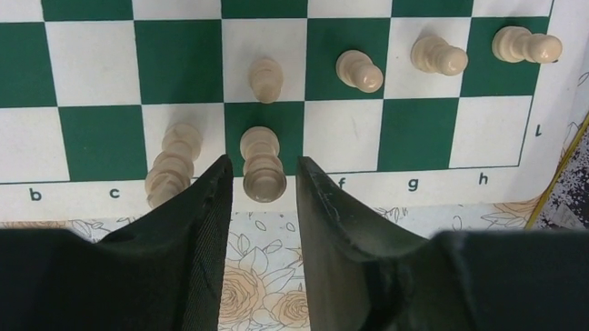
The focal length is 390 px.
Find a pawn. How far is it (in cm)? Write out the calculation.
Pixel: (519, 45)
Edge pixels: (492, 43), (562, 46)
Span in the image = sqrt((562 - 492)^2 + (46 - 43)^2) = 70 px
True span: about 2.8 cm
Depth = focal length * true span / span in the image = 390 * 2.8 / 70 = 15.6 cm
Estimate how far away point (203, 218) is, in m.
0.086
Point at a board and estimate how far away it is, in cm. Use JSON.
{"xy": [83, 12], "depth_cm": 16.4}
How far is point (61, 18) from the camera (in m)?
0.164
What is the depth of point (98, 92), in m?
0.174
